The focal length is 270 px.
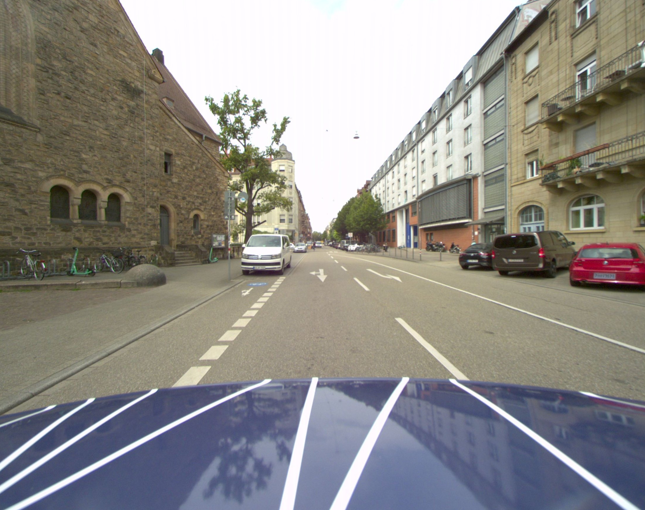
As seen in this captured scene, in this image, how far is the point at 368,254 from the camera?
110ft

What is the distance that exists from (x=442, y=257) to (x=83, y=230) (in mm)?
24908

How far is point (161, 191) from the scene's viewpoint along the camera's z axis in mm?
15917

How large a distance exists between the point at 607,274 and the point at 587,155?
8460 mm

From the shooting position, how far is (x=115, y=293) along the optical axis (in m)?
8.27

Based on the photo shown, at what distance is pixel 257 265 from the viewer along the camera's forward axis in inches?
455

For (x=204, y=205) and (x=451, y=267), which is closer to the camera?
(x=451, y=267)

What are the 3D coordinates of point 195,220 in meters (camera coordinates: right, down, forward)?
(-9.29, -2.50, 19.12)

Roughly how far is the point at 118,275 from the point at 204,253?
208 inches

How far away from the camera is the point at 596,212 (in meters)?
14.2

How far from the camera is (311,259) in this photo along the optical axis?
24.6 metres

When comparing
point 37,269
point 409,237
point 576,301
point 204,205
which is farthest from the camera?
point 409,237

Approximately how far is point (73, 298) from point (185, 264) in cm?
799

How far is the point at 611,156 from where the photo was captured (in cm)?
1304

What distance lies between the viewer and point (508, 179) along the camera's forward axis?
20501 millimetres

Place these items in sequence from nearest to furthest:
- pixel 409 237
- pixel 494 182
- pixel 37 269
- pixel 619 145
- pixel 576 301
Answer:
pixel 576 301
pixel 37 269
pixel 619 145
pixel 494 182
pixel 409 237

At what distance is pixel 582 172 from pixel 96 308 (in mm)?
21987

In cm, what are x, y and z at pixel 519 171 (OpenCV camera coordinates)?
(1416, -604, 1951)

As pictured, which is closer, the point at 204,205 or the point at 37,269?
the point at 37,269

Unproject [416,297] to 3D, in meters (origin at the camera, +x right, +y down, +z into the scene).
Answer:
(2.78, 1.25, 8.13)

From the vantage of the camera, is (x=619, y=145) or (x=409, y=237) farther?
(x=409, y=237)

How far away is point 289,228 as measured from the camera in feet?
182

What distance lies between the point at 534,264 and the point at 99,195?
62.1 feet
